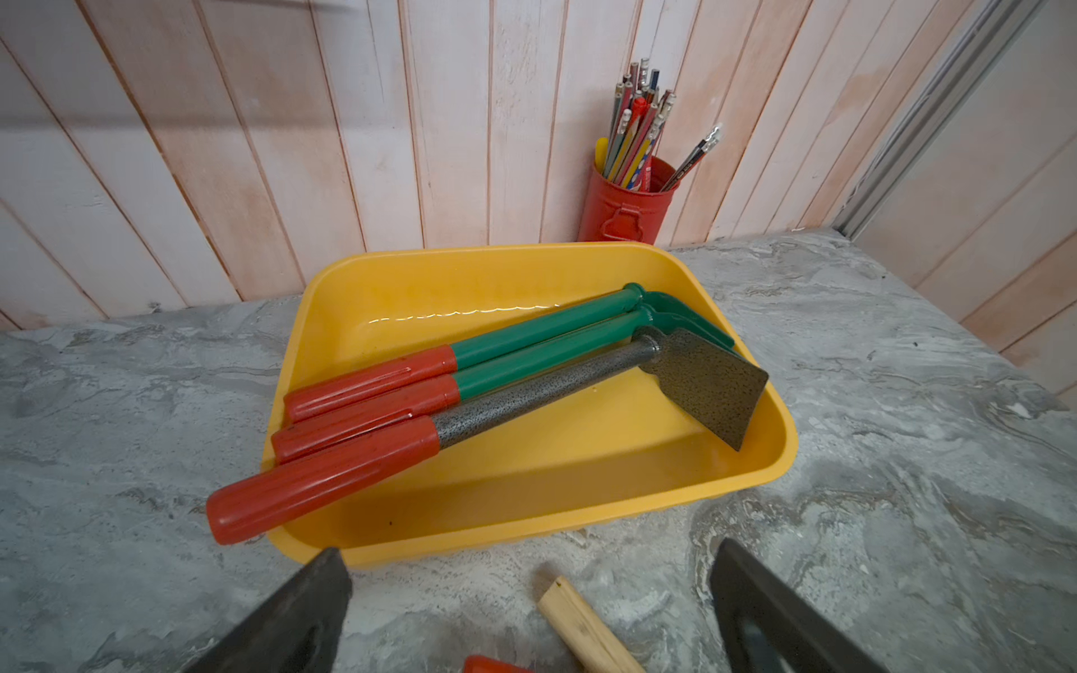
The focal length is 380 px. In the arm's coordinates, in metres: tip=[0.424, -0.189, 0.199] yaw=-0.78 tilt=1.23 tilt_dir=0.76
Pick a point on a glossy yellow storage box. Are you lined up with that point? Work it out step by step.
Glossy yellow storage box: pixel (603, 456)
Where the gripper would land, going straight down: (501, 654)
Gap right in the image ≈ 0.078 m
Gap up in the image ≈ 0.123 m
Image right, in the arm's axes = (cos(yaw), sin(yaw)) = (cos(-0.78), sin(-0.78)) = (0.711, -0.703)
Image up, in the arm's axes = (-sin(yaw), cos(yaw)) = (0.703, 0.711)
Move = gap right × image right + gap up × image up = 0.078 × (0.711, -0.703) + 0.123 × (0.703, 0.711) = (0.142, 0.033) m
New position = tip + move = (0.424, -0.189) + (0.142, 0.033) = (0.566, -0.156) m
Length of the move = √(0.142² + 0.033²) = 0.146 m
Lined up (within 0.02 m)? 0.146 ≥ 0.02, so no
